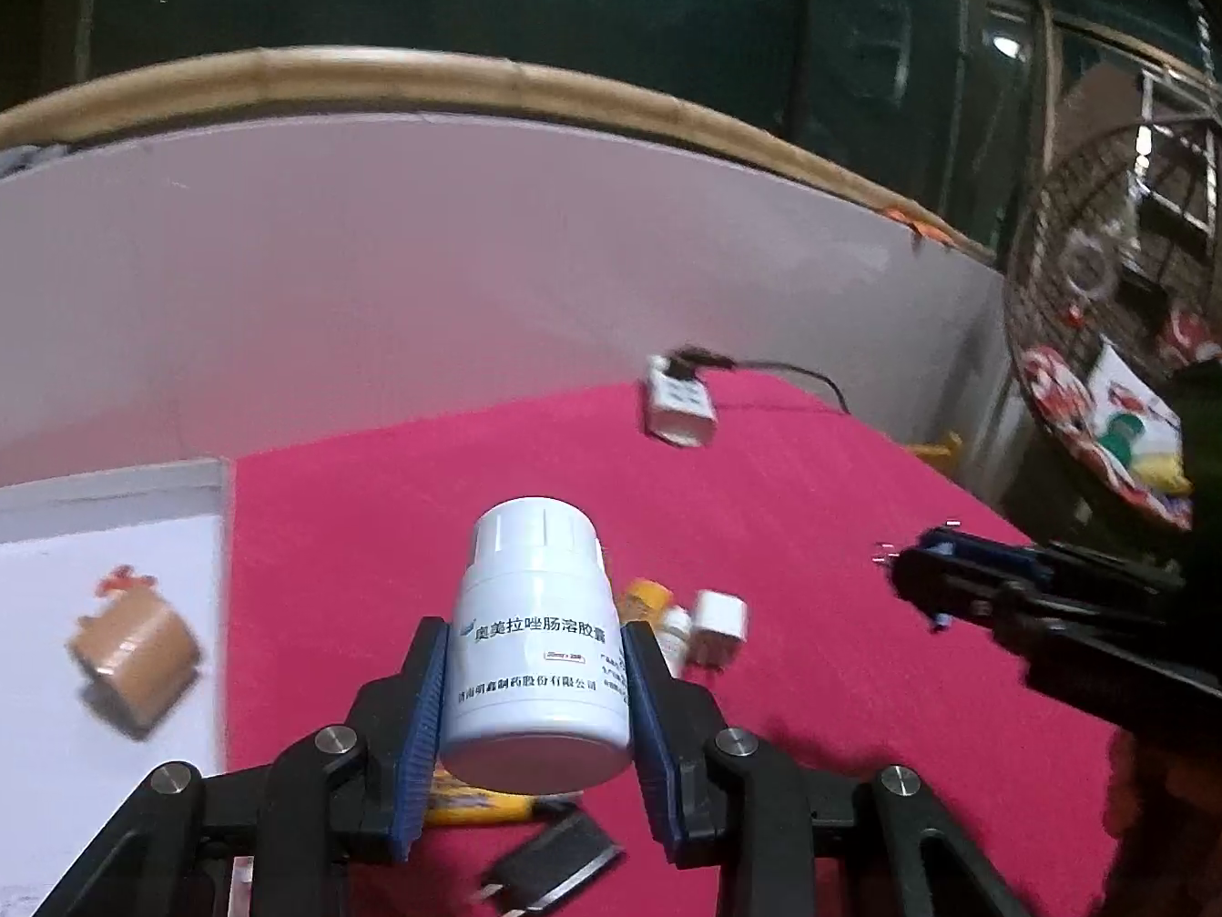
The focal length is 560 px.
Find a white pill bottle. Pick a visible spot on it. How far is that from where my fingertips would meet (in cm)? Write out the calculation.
Where the fingertips would meet: pixel (530, 650), depth ≈ 13.1 cm
White pill bottle: pixel (536, 707), depth ≈ 8.6 cm
Ahead = object depth - fingertip depth = 8.6 - 13.1 = -4.5 cm
Right of the fingertips ≈ 0.1 cm
Down from the fingertips ≈ -0.2 cm
Straight-line distance = √(ahead² + right² + down²) = √((-4.5)² + 0.1² + (-0.2)²) = 4.5 cm
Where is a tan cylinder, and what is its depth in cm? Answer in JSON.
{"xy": [137, 649], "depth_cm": 19.1}
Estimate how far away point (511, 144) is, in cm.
37.0
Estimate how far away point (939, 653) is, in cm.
28.3
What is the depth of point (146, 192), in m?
0.26
